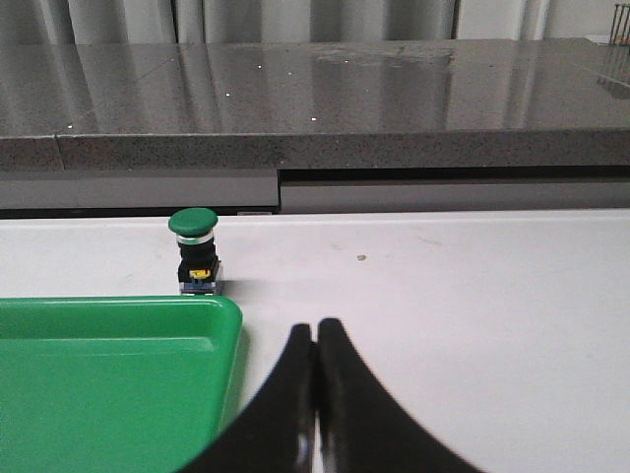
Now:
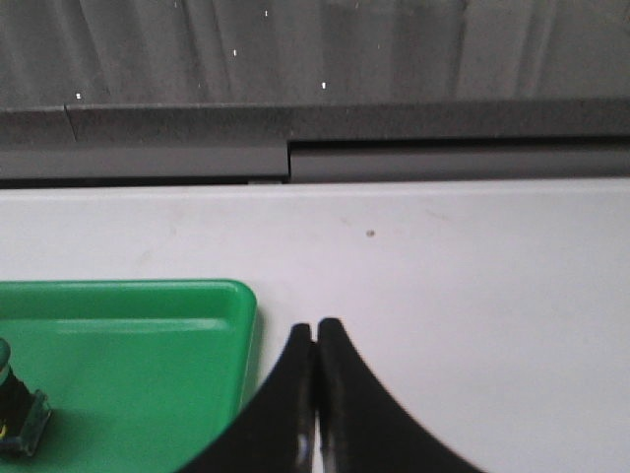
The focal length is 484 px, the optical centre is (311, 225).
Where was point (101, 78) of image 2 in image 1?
[95, 113]
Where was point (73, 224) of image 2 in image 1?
[54, 251]
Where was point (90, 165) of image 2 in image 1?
[77, 195]
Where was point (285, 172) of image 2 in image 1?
[275, 203]
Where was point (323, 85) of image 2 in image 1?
[313, 119]
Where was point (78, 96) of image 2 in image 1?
[69, 127]
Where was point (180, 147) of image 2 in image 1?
[170, 177]
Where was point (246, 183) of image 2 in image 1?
[235, 214]
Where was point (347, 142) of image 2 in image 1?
[338, 173]
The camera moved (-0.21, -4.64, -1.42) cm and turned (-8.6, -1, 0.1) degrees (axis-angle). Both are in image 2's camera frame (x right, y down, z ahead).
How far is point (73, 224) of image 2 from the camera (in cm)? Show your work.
In image 1: (54, 251)
Lens distortion: small
Without the rotation = (54, 251) rotated by (8.6, 1, -0.1) degrees = (64, 179)
Parallax in y = 179 - 224 = -45 px
Pixels from centre = 179 - 225 = -46 px
Depth = (focal length * move down - pixels from centre * move ahead) / parallax = (484 * (-4.64) - (-46) * (-1.42)) / (-45) = (-2245.76 - 65.32) / (-45) = -2311.08 / (-45) = 51.4 cm
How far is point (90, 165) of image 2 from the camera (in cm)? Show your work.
In image 1: (77, 195)
Lens distortion: small
Without the rotation = (77, 195) rotated by (8.6, 1, -0.1) degrees = (83, 122)
Parallax in y = 122 - 165 = -43 px
Pixels from centre = 122 - 225 = -103 px
Depth = (focal length * move down - pixels from centre * move ahead) / parallax = (484 * (-4.64) - (-103) * (-1.42)) / (-43) = (-2245.76 - 146.26) / (-43) = -2392.02 / (-43) = 55.6 cm
